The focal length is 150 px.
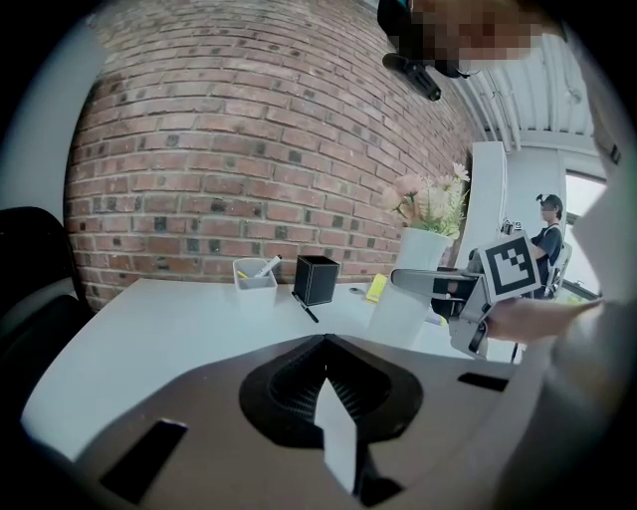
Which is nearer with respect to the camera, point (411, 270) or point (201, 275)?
point (411, 270)

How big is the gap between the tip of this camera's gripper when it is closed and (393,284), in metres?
0.13

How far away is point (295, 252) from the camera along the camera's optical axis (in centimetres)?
48.0

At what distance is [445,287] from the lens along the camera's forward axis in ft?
0.49

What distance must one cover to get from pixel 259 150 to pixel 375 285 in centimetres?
58.5

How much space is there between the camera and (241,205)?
0.38 metres

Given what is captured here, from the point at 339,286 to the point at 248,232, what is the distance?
358 mm

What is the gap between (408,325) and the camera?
0.618 feet

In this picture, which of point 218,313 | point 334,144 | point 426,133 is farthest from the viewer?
point 426,133

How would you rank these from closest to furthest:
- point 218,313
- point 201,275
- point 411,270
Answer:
point 411,270 < point 218,313 < point 201,275

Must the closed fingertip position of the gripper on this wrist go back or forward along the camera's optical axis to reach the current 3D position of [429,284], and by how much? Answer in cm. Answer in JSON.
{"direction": "forward", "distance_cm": 5.1}

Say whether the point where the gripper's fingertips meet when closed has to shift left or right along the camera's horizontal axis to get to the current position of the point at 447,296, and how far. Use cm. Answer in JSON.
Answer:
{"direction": "right", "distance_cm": 14.7}

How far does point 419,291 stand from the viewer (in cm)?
17.0

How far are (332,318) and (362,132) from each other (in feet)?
2.03

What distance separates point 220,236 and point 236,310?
212 millimetres

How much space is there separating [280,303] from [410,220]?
13.41 inches

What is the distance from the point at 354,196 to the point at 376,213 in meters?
0.13

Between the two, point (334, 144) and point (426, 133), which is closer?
point (334, 144)

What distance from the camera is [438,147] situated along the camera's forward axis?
62.0 centimetres

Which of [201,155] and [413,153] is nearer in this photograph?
[201,155]

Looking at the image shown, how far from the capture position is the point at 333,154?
0.43m

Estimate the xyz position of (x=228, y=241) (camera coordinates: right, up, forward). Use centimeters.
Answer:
(-26.1, 4.3, 38.9)

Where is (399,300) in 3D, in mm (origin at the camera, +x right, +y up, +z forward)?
(112, -62, 192)

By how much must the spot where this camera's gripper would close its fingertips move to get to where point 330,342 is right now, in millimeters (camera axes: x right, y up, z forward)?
(0, -5, -16)

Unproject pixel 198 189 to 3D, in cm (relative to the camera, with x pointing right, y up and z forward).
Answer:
(-32.4, 17.9, 31.7)

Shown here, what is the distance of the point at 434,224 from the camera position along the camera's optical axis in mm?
170

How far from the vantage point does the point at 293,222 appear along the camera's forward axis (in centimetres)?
45.0
